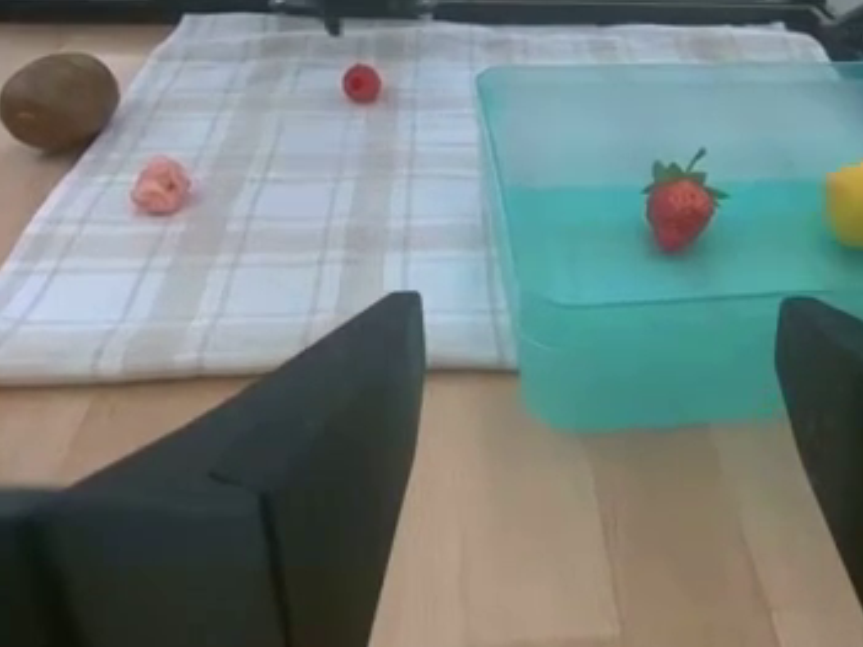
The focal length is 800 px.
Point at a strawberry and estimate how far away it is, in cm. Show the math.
Pixel: (682, 200)
Endpoints: (665, 164), (699, 235)
Apparent size = sqrt((699 - 665)**2 + (235 - 164)**2) = 79 px
Real size ~ 3.9 cm
Depth = focal length * real size / apparent size = 800 * 3.9 / 79 = 39.5 cm
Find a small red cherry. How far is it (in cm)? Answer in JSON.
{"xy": [360, 84], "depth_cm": 50.6}
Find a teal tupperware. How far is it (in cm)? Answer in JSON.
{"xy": [645, 328], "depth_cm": 26.2}
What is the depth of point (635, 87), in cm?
41.8
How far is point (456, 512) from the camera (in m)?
0.273
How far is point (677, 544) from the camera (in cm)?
26.6
